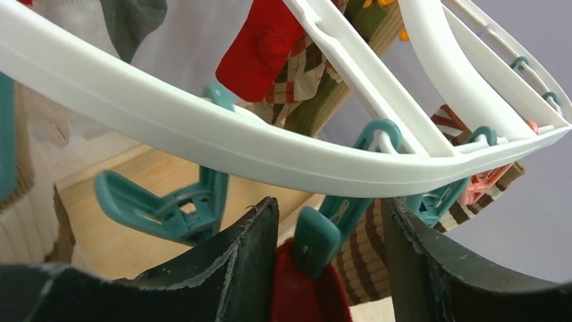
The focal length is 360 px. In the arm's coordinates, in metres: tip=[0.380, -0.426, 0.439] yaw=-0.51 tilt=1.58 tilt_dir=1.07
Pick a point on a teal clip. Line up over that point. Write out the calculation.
Teal clip: at (325, 227)
Spot straight below the gripper: (330, 205)
Error right in the image ≈ -0.011 m
Error up in the image ≈ -0.023 m
Image right, in the arm's axes = (cos(yaw), sin(yaw)) = (cos(-0.51), sin(-0.51)) = (0.873, -0.488)
Image up, in the arm's axes = (-sin(yaw), cos(yaw)) = (0.488, 0.873)
Move = error right × image right + error up × image up = -0.011 × (0.873, -0.488) + (-0.023) × (0.488, 0.873) = (-0.021, -0.015) m
Goal = tip + move = (0.380, -0.426) + (-0.021, -0.015) = (0.359, -0.441) m
Length of the move = √((-0.021)² + (-0.015)²) = 0.026 m
Lined up to begin with (within 0.02 m)? 0.026 ≥ 0.02, so no
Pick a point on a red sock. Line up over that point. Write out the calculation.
Red sock: at (255, 58)
Spot straight below the gripper: (330, 205)
Error right in the image ≈ -0.029 m
Error up in the image ≈ 0.328 m
Image right, in the arm's axes = (cos(yaw), sin(yaw)) = (cos(-0.51), sin(-0.51)) = (0.873, -0.488)
Image up, in the arm's axes = (-sin(yaw), cos(yaw)) = (0.488, 0.873)
Move = error right × image right + error up × image up = -0.029 × (0.873, -0.488) + 0.328 × (0.488, 0.873) = (0.135, 0.300) m
Goal = tip + move = (0.380, -0.426) + (0.135, 0.300) = (0.515, -0.126) m
Length of the move = √(0.135² + 0.300²) = 0.329 m
Lined up to begin with (within 0.02 m)? 0.329 ≥ 0.02, so no
